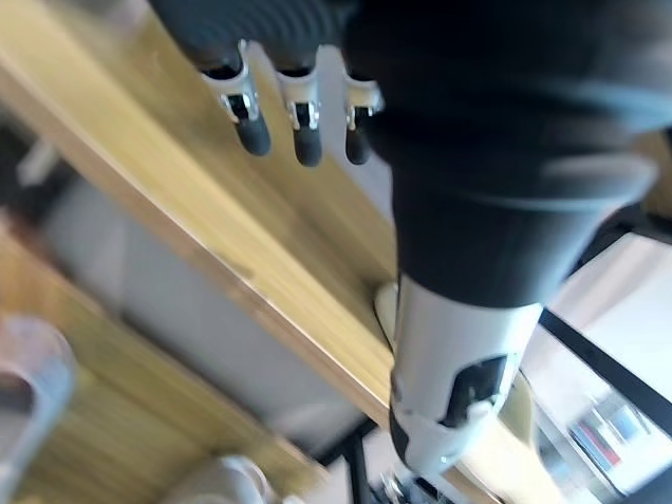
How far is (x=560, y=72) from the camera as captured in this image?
0.048 meters

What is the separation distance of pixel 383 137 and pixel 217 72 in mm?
94

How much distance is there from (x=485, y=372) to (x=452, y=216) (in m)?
0.051

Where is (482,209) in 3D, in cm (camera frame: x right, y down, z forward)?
(2.8, -0.8, 6.3)

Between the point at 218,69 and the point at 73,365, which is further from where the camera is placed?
the point at 73,365

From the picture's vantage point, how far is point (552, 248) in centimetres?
6.6

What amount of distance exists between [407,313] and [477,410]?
42 millimetres

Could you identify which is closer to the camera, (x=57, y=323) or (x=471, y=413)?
(x=471, y=413)

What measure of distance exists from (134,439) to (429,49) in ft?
1.798

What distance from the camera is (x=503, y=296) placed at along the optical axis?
7.4 cm

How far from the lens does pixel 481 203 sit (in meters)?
0.063

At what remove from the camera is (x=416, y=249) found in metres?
0.077

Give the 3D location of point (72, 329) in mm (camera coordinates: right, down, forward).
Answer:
(-326, 96, 414)

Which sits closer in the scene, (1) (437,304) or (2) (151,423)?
(1) (437,304)

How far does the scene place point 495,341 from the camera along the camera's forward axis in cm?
8.3

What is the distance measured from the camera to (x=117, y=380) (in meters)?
0.439

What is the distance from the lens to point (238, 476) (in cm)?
42.2

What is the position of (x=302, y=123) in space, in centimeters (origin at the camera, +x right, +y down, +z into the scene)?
(-1.7, -6.5, 17.2)

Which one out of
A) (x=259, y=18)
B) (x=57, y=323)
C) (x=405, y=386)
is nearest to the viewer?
(x=259, y=18)

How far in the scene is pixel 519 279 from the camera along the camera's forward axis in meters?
0.070

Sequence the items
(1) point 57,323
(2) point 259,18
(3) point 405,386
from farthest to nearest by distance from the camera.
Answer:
(1) point 57,323
(3) point 405,386
(2) point 259,18
